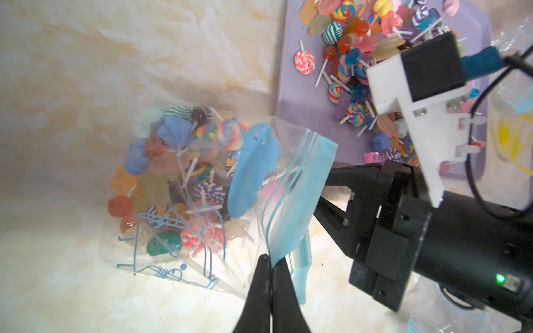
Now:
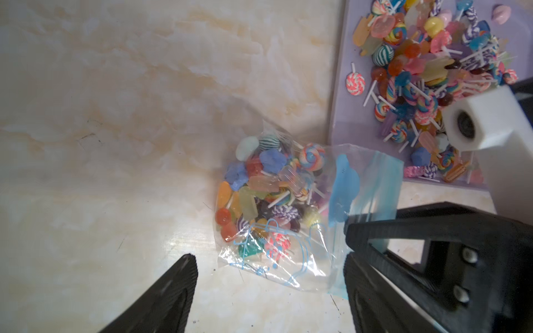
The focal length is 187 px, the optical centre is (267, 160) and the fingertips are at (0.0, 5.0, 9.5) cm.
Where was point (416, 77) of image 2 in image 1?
[368, 56]
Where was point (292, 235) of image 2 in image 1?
[221, 223]
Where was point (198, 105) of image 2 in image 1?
[113, 73]
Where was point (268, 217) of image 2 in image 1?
[189, 200]
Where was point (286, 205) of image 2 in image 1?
[207, 182]
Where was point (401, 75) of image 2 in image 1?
[351, 52]
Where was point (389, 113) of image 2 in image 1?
[343, 94]
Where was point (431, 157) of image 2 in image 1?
[392, 142]
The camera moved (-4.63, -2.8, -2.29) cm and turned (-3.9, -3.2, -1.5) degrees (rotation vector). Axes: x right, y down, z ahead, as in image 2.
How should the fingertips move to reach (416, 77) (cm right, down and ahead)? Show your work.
Match in image 1: (368, 56)
Lens distortion: small
Corrected for the turn = (368, 56) rotated by (3.9, 3.2, 1.5) degrees = (390, 38)
Parallax in y = 38 - 77 = -39 px
Pixels from centre = 38 - 160 = -122 px
Depth = (focal length * move down - pixels from centre * move ahead) / parallax = (187 * (-2.8) - (-122) * (-2.29)) / (-39) = (-523.6 - 279.38) / (-39) = -802.98 / (-39) = 20.6 cm
Right of the camera: about 16.5 cm
Down from the camera: about -8.7 cm
Offset = (right, down, depth) - fingertips = (16.5, -8.7, 20.6) - (0.0, 5.0, 9.5) = (16.5, -13.7, 11.1) cm
Between the fingers? no
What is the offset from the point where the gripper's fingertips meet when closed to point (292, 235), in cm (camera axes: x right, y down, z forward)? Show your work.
Match in image 1: (221, 223)
Lens distortion: small
Corrected for the turn = (221, 223) rotated by (3.9, 3.2, 1.5) degrees = (231, 207)
Parallax in x = 231 - 292 = -61 px
Pixels from centre = 231 - 267 = -36 px
Depth = (focal length * move right - pixels from centre * move ahead) / parallax = (187 * (-4.63) - (-36) * (-2.29)) / (-61) = (-865.81 - 82.44) / (-61) = -948.25 / (-61) = 15.5 cm
Right of the camera: about 2.0 cm
Down from the camera: about 5.8 cm
Offset = (right, down, depth) - fingertips = (2.0, 5.8, 15.5) - (0.0, 5.0, 9.5) = (2.0, 0.8, 6.0) cm
Between the fingers? no
